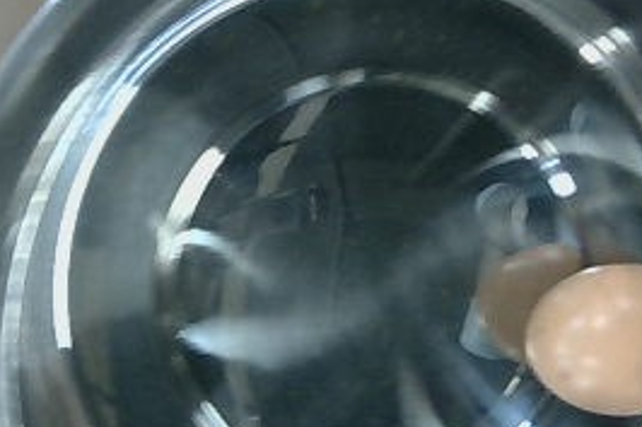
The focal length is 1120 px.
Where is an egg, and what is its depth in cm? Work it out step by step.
Position in the image: (621, 336)
Edge pixels: (622, 264), (622, 416)
Size in pixels = 416 − 264 = 152 px
Physical size ≈ 4.3 cm
Depth = focal length × physical size ÷ size in pixels = 1120 × 4.3 ÷ 152 = 31.7 cm
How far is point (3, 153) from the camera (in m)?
0.239
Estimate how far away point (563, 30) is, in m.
0.300
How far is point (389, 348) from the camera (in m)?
0.340
